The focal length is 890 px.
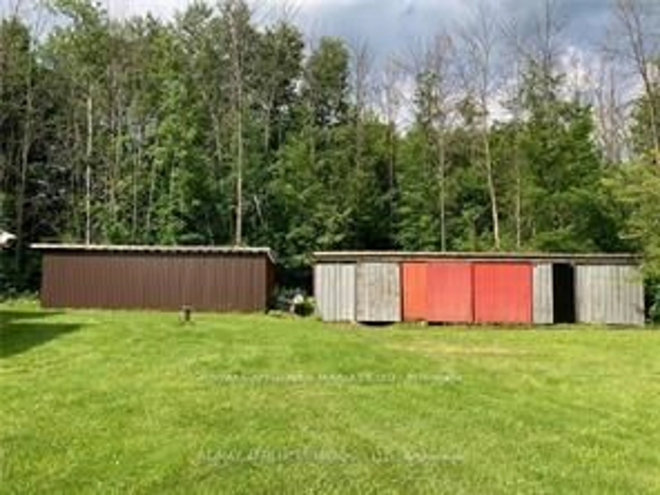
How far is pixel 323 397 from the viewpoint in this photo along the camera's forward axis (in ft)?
35.8

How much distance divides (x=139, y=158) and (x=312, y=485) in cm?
3717

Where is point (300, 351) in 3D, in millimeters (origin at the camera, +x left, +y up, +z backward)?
(508, -1755, -15039)

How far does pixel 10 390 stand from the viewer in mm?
11031

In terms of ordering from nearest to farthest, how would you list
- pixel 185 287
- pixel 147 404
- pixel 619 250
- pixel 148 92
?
pixel 147 404
pixel 185 287
pixel 619 250
pixel 148 92

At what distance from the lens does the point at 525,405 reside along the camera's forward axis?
36.2 feet

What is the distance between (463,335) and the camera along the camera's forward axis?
73.2 ft

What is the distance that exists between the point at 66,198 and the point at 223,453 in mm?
36097

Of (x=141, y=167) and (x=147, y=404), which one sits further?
(x=141, y=167)

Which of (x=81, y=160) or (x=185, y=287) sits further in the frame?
(x=81, y=160)

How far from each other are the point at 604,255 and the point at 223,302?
12.3m

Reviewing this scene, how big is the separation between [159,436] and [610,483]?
4185 millimetres

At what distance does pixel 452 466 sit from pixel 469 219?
3452 cm

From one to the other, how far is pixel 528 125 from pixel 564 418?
30.1 meters

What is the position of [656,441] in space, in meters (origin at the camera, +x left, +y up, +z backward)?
(-3.49, -2.07, -9.47)

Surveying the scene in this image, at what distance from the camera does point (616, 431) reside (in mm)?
9789

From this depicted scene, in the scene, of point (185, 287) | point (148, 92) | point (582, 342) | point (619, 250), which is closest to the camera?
point (582, 342)

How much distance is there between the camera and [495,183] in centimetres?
4169

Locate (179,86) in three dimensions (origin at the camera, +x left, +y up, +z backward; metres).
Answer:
(7.30, 7.79, -42.97)

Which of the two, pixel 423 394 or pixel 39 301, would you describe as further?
pixel 39 301

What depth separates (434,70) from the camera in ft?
149

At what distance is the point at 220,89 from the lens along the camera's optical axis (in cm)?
4541

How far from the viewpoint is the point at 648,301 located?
2875cm
